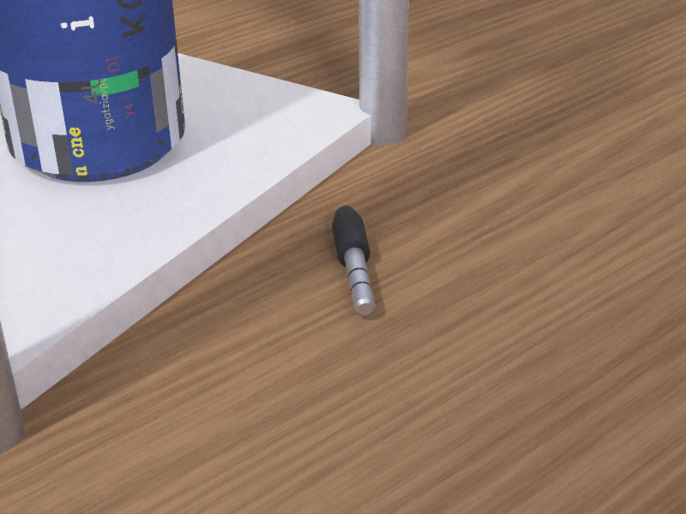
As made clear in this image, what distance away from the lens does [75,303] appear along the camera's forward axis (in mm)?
324

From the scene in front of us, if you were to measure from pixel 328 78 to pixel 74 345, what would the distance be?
8.21 inches

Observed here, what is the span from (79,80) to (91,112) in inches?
0.47

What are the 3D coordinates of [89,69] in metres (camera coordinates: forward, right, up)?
(0.356, -0.081, 0.060)

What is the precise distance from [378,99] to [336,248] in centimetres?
8.5

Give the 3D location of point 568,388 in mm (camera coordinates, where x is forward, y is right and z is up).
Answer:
(308, 62, -36)

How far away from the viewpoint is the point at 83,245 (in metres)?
0.350

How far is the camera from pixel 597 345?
0.323 m

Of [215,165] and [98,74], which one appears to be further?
[215,165]

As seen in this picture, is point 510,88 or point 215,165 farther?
point 510,88

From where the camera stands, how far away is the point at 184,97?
0.440 m

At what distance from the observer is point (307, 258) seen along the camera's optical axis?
364 mm

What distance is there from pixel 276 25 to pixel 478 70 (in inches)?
4.22

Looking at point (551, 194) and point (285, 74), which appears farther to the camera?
point (285, 74)

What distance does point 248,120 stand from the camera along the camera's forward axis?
1.385 feet

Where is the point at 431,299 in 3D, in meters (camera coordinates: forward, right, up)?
(0.344, 0.027, -0.013)

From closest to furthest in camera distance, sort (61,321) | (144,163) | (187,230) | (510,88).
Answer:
(61,321), (187,230), (144,163), (510,88)

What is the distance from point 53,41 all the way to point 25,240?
2.48 inches

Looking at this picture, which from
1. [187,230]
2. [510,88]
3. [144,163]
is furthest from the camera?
[510,88]

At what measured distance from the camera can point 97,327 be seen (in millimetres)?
322

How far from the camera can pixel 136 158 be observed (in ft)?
1.245

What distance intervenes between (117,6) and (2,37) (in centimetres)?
3.9

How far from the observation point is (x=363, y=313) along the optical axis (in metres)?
0.332
